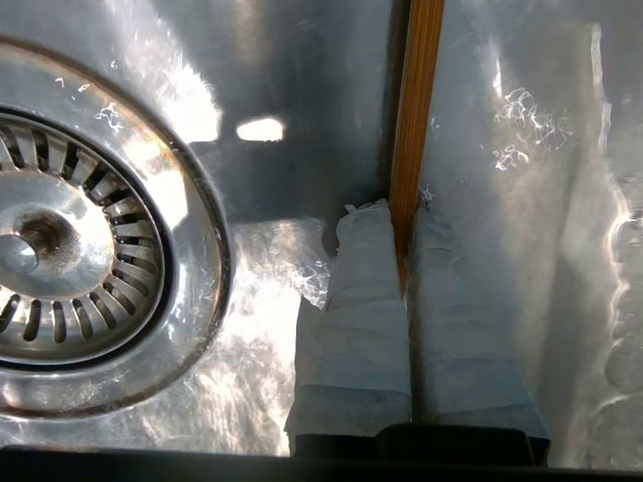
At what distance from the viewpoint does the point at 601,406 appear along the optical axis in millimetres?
163

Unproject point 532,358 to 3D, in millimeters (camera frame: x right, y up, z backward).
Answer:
(79, -44, -154)

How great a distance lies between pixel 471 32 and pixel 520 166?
4.1cm

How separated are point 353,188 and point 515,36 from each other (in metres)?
0.061

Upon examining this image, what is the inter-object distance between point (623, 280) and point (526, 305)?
34mm

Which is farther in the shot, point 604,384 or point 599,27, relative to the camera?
point 604,384

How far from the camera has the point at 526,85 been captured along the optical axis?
0.383ft

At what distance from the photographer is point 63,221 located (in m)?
0.136

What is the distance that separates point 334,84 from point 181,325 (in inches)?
3.58

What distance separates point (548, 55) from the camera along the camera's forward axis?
11.3 centimetres

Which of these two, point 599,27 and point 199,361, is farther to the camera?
point 199,361

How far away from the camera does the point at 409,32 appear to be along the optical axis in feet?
0.360

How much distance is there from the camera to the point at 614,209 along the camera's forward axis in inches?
5.11

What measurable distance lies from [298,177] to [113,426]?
0.113 metres

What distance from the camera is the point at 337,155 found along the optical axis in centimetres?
12.7

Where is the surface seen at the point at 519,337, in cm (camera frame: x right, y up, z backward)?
(7.3, -3.6, -15.3)

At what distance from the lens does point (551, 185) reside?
0.128 m

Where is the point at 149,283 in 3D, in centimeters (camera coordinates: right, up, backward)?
(-5.4, -1.4, -14.2)

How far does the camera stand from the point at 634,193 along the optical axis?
5.00 inches

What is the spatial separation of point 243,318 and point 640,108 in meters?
0.137
